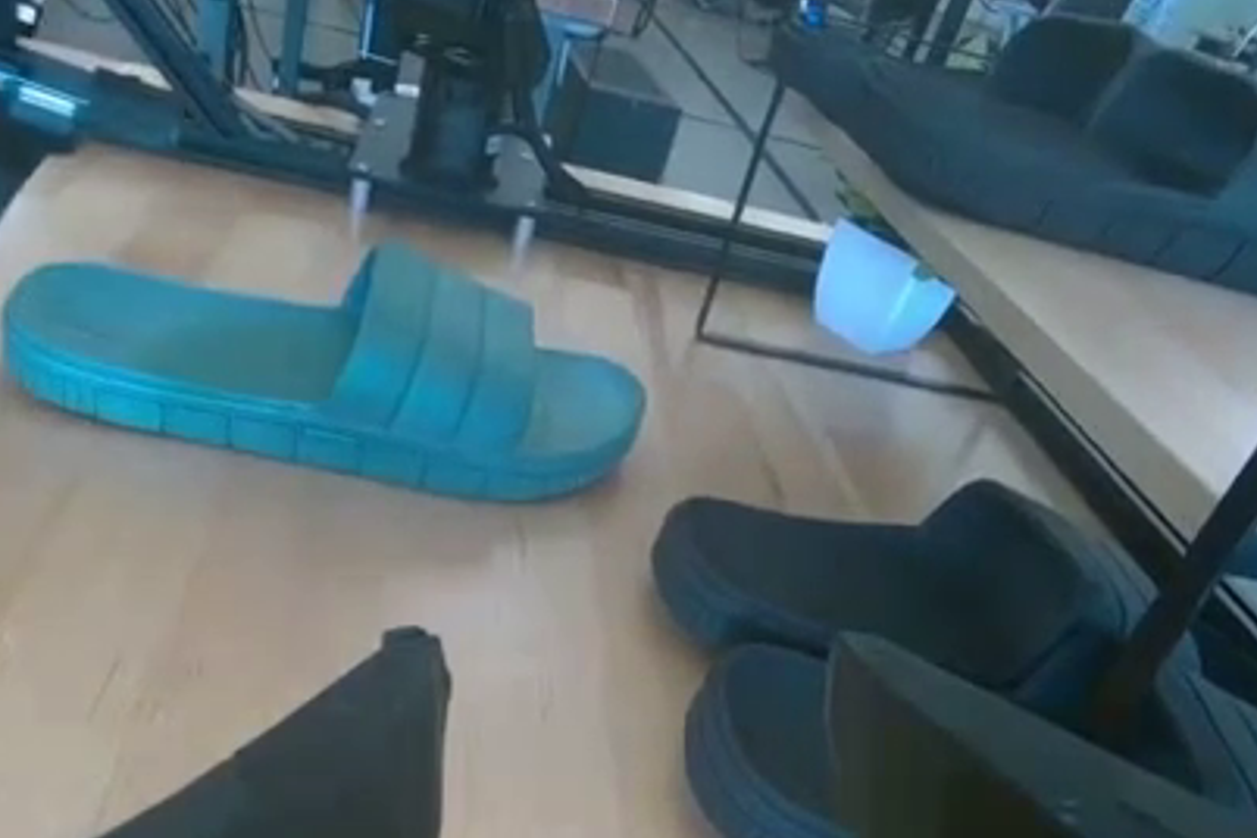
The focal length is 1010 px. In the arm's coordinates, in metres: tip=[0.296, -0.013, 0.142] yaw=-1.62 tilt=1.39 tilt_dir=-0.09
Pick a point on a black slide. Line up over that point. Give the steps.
Black slide: pixel (1114, 148)
Where the gripper would land: below the image
Gap right in the image ≈ 0.215 m
Gap up in the image ≈ 0.345 m
Image right, in the arm's axes = (cos(yaw), sin(yaw)) = (cos(-1.62), sin(-1.62)) = (-0.049, -0.999)
Image up, in the arm's axes = (-sin(yaw), cos(yaw)) = (0.999, -0.049)
Move = gap right × image right + gap up × image up = 0.215 × (-0.049, -0.999) + 0.345 × (0.999, -0.049) = (0.334, -0.232) m
Goal = tip + move = (0.296, -0.013) + (0.334, -0.232) = (0.630, -0.245) m
Length of the move = √(0.334² + (-0.232)²) = 0.407 m
Lined up to begin with (within 0.02 m)? 0.407 ≥ 0.02, so no
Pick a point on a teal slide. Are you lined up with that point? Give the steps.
Teal slide: pixel (398, 386)
Where the gripper would land: below the image
Gap right in the image ≈ -0.045 m
Gap up in the image ≈ 0.279 m
Image right, in the arm's axes = (cos(yaw), sin(yaw)) = (cos(-1.62), sin(-1.62)) = (-0.049, -0.999)
Image up, in the arm's axes = (-sin(yaw), cos(yaw)) = (0.999, -0.049)
Move = gap right × image right + gap up × image up = -0.045 × (-0.049, -0.999) + 0.279 × (0.999, -0.049) = (0.281, 0.031) m
Goal = tip + move = (0.296, -0.013) + (0.281, 0.031) = (0.577, 0.018) m
Length of the move = √(0.281² + 0.031²) = 0.283 m
Lined up (within 0.02 m)? 0.283 ≥ 0.02, so no
